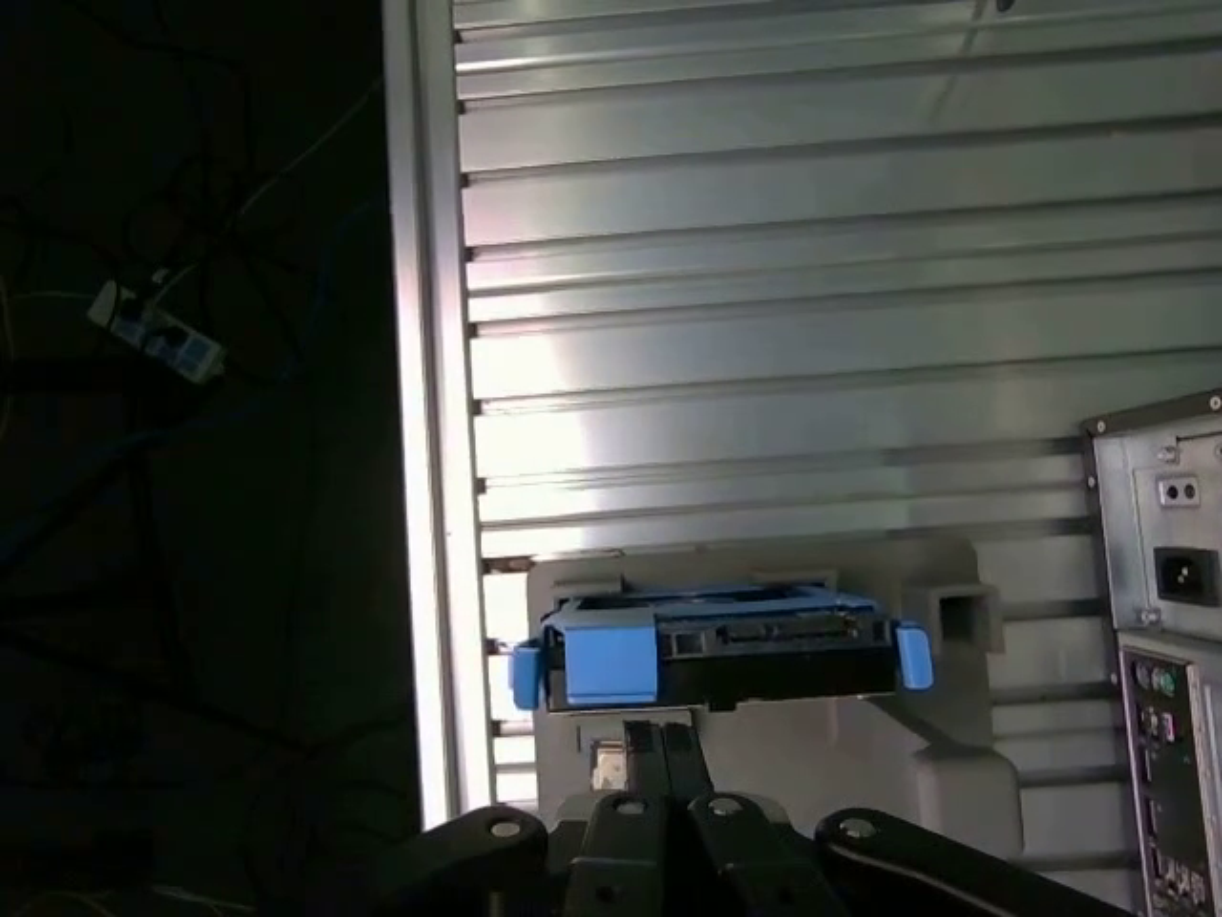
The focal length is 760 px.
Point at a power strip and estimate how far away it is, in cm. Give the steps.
Position in the image: (155, 331)
Edge pixels: (95, 296), (221, 372)
Apparent span = √((221 - 95)² + (372 - 296)²) = 147 px
Actual span ≈ 25.0 cm
Distance from the camera = focal length · actual span / apparent span = 760 · 25.0 / 147 = 129.3 cm
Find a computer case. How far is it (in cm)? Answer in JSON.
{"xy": [1154, 610], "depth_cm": 34.2}
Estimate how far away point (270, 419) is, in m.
1.224
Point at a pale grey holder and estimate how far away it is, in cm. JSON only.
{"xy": [948, 744], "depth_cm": 23.9}
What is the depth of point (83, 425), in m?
1.223
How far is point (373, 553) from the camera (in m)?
1.206
